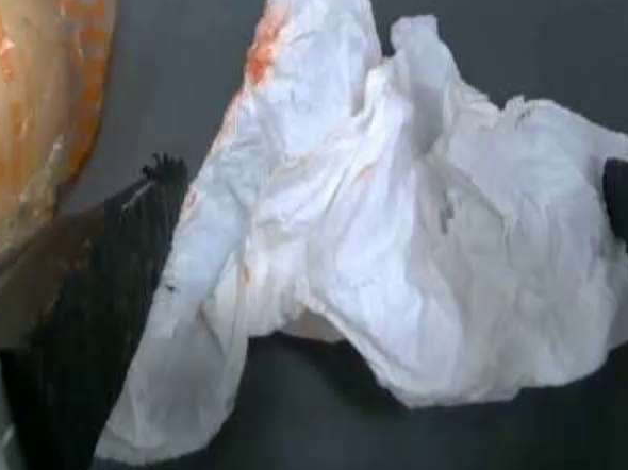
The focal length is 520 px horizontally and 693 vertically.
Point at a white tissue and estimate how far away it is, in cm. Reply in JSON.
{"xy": [365, 196], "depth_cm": 9.9}
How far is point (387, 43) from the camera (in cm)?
16.2
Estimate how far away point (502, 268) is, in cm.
10.6
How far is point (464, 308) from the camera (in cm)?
10.0
